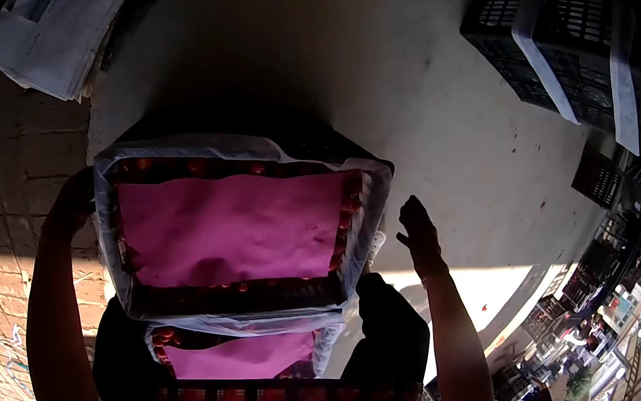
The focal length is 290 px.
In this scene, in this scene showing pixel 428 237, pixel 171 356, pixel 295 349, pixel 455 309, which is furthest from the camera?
pixel 295 349

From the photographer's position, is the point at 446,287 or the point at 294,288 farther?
the point at 294,288

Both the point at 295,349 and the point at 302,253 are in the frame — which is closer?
the point at 302,253

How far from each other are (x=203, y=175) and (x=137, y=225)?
14.1 cm

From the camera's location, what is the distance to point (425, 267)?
1.331ft

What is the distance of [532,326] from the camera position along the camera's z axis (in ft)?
6.836

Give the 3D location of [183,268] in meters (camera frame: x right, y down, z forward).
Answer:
(-0.254, 0.120, 0.472)

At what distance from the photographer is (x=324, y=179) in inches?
19.36

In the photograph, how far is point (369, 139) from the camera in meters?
0.782

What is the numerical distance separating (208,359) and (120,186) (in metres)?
0.444

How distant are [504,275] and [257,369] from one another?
1.554 meters

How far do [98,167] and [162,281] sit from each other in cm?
24.9

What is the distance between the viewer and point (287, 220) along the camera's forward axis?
51.0 centimetres

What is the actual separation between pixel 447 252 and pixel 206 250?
1031 mm

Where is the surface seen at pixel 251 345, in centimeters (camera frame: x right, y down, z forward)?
(-15.8, 32.6, 57.6)

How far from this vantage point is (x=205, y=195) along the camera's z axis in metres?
0.434

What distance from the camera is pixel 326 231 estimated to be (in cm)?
54.2

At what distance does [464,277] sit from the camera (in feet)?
4.180

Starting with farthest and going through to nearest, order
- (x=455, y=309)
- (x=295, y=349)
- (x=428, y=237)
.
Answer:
(x=295, y=349)
(x=428, y=237)
(x=455, y=309)

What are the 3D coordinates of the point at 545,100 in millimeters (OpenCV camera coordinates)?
(830, -403, 767)

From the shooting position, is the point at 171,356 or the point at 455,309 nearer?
the point at 455,309

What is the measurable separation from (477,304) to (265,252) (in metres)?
1.523

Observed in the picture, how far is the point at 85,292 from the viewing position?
661 mm
